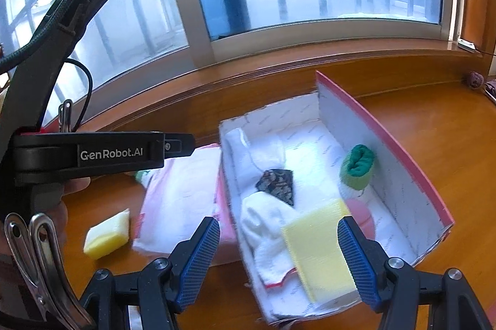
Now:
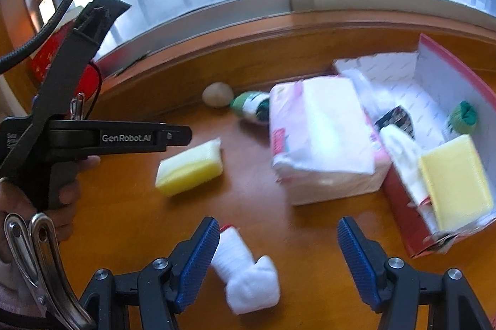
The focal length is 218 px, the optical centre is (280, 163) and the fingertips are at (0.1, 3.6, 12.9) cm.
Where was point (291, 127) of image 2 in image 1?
[149, 212]
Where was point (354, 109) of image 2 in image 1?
[209, 186]
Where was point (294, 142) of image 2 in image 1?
[147, 227]
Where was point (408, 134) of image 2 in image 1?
[282, 197]
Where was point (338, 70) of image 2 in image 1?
[221, 133]
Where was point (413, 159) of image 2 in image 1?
[278, 229]
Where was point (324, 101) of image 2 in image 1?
[185, 179]
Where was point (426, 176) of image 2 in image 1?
[290, 246]
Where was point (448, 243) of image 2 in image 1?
[285, 325]
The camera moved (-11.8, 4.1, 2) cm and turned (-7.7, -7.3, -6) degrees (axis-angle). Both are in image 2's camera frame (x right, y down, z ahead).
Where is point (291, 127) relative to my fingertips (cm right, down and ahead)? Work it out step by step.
Same point in image 1: (149, 212)
Lens distortion: too large to triangulate
Depth ≈ 18.2 cm
Right of the camera = (x − centre x) × depth / focal length = (291 − 280) × 18.2 / 218 = 0.9 cm
Down from the camera = (y − centre y) × depth / focal length = (127 − 163) × 18.2 / 218 = -3.0 cm
Offset = (right, down, depth) − fingertips = (0.9, -3.0, 18.2) − (0.1, 3.6, 12.9) = (0.8, -6.6, 5.3) cm
Would the fingertips close on that exact spot? no
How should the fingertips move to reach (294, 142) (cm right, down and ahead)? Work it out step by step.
Same point in image 1: (147, 227)
Lens distortion: too large to triangulate
Depth ≈ 17.0 cm
Right of the camera = (x − centre x) × depth / focal length = (294 − 280) × 17.0 / 218 = 1.1 cm
Down from the camera = (y − centre y) × depth / focal length = (142 − 163) × 17.0 / 218 = -1.6 cm
Offset = (right, down, depth) − fingertips = (1.1, -1.6, 17.0) − (0.1, 3.6, 12.9) = (1.0, -5.2, 4.1) cm
Would the fingertips close on that exact spot? no
